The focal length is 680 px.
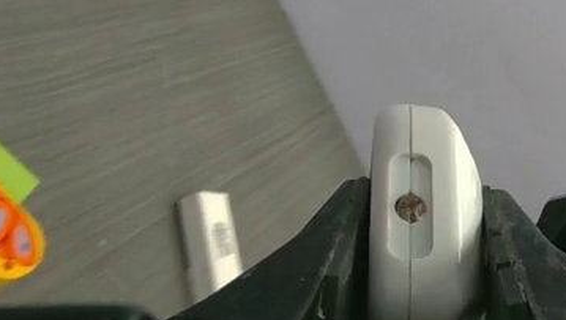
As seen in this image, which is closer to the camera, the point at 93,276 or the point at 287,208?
the point at 93,276

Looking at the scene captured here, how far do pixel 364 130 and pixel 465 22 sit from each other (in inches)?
6.89

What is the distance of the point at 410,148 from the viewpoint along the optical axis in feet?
0.39

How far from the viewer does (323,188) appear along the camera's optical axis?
70.6 centimetres

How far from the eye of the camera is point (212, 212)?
20.71 inches

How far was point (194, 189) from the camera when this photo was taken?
55.8 cm

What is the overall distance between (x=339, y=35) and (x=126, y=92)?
316 mm

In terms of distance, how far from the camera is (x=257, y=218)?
608mm

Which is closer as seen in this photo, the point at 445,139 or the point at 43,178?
the point at 445,139

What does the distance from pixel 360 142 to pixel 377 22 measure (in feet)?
0.47

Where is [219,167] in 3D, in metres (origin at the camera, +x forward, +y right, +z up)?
(0.592, -0.049, -0.006)

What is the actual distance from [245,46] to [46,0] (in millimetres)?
218

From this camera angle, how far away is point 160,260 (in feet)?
1.66

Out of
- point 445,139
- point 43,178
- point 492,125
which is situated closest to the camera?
point 445,139

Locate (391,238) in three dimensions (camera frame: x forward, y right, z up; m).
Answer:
(0.110, 0.018, -0.013)

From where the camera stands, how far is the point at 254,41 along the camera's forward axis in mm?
705

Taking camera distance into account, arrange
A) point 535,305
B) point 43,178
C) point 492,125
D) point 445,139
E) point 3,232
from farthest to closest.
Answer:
point 492,125 → point 43,178 → point 3,232 → point 445,139 → point 535,305

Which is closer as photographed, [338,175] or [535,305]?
[535,305]

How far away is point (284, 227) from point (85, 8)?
245mm

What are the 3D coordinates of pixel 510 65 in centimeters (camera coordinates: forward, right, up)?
(70.5, 24.5, 10.2)

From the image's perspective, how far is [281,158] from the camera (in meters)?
0.67

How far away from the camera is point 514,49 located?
2.288 feet

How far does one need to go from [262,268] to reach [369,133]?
0.71 meters
